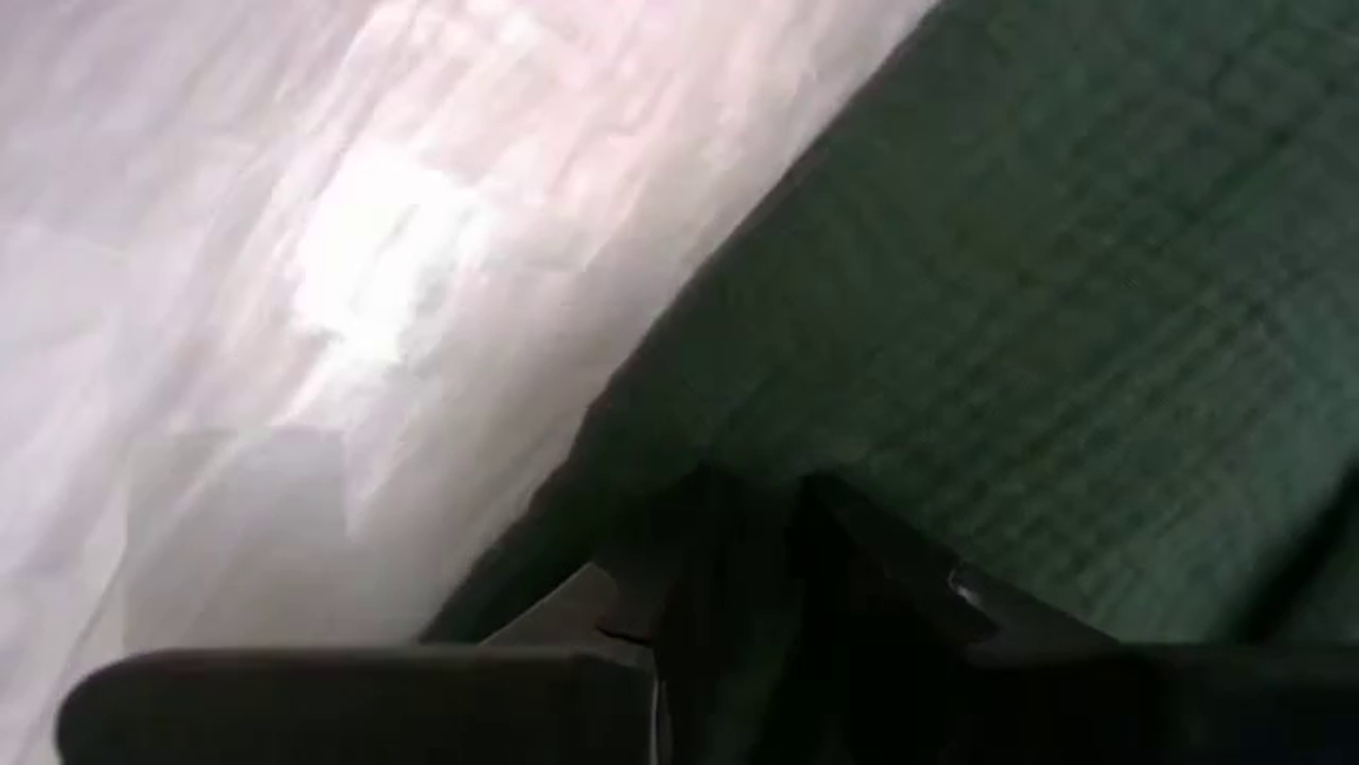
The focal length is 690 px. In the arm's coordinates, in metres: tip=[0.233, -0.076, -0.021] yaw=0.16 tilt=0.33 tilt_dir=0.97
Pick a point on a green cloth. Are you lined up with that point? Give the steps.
Green cloth: at (1016, 326)
Where the gripper would land: (749, 509)
Offset right in the image ≈ 0.033 m
Offset up in the image ≈ 0.029 m
Image right, in the arm's axes = (cos(yaw), sin(yaw)) = (cos(0.16), sin(0.16)) = (0.987, 0.159)
Image up, in the arm's axes = (-sin(yaw), cos(yaw)) = (-0.159, 0.987)
Move = offset right × image right + offset up × image up = 0.033 × (0.987, 0.159) + 0.029 × (-0.159, 0.987) = (0.028, 0.034) m
New position = tip + move = (0.233, -0.076) + (0.028, 0.034) = (0.261, -0.042) m
Length of the move = √(0.028² + 0.034²) = 0.044 m
Lined up (within 0.02 m)? 0.044 ≥ 0.02, so no
